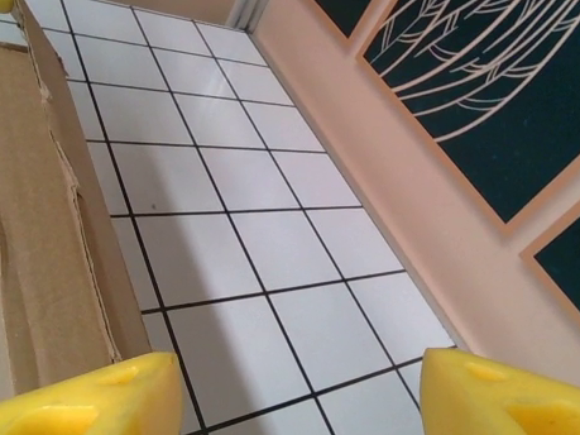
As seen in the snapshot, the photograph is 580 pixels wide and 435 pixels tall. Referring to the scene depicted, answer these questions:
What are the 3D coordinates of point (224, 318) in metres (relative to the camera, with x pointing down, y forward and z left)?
(0.084, 0.425, 0.055)

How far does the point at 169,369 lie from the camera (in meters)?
0.09

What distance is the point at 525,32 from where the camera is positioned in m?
0.50

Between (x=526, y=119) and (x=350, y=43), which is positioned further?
(x=350, y=43)

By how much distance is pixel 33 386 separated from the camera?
165 mm

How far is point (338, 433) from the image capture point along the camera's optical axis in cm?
40.1

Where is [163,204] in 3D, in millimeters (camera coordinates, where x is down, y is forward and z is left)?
(-13, 481, 122)

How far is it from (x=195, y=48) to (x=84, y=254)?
0.58 metres

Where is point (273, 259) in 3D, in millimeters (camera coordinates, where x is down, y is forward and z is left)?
(41, 498, 16)

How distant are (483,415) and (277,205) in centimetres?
49.7

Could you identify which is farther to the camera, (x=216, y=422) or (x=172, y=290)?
(x=172, y=290)

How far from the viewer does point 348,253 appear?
55.9cm

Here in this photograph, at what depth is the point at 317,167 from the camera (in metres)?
0.65

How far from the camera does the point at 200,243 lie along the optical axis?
47.0 cm

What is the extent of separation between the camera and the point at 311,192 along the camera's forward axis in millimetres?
605

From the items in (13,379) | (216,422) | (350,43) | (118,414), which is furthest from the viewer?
(350,43)

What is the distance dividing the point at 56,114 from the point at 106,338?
13.1cm

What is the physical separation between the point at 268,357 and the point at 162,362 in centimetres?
34.7

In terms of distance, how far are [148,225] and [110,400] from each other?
0.40 metres

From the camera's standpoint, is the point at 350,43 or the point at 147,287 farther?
the point at 350,43

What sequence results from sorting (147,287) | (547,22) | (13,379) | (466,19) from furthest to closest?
1. (466,19)
2. (547,22)
3. (147,287)
4. (13,379)

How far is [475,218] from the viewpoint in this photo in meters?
0.56

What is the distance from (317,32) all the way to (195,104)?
25.4cm
